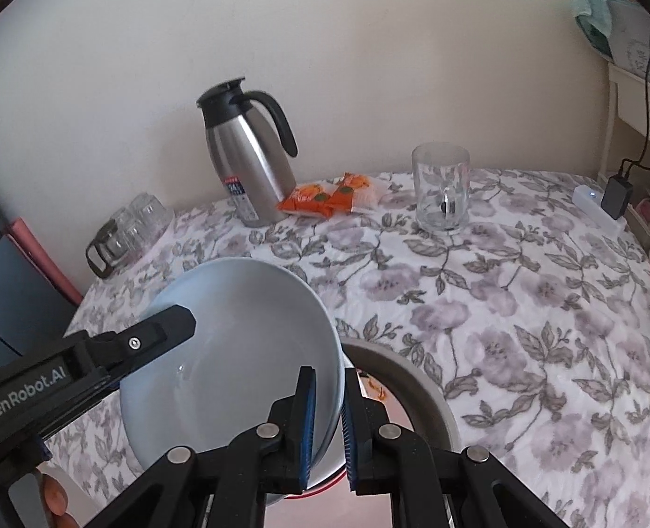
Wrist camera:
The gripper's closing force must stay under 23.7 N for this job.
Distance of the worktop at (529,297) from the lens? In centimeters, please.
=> Roughly 28.6 centimetres.
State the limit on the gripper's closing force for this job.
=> The closing force must stay under 23.7 N.
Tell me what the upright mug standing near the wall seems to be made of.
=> It seems to be made of clear glass.
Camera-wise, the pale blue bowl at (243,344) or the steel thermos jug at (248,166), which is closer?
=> Going with the pale blue bowl.
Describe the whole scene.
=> A table with a floral cloth stands against a plain pale wall, holding a metal jug with a black handle, orange packets, clear glassware and some stacked dishes. A black gripper reaches in from the bottom of the view, in front of a pale bowl that is tilted up.
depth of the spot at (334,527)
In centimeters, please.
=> 14.8 centimetres, roughly.
